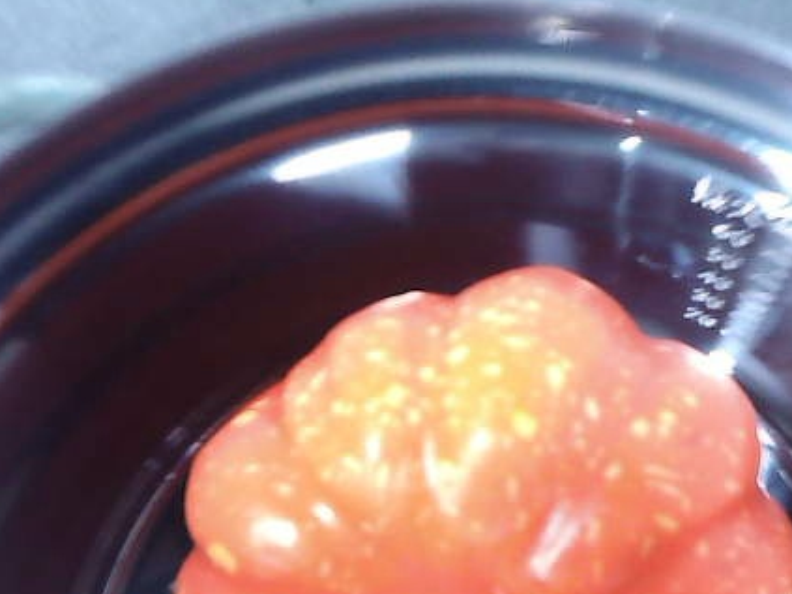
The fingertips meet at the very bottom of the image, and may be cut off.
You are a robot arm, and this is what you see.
(1) The pumpkin located at (489, 525) within 20 millimeters of the fingers' ends?
(A) No (B) Yes
Solution: (A)
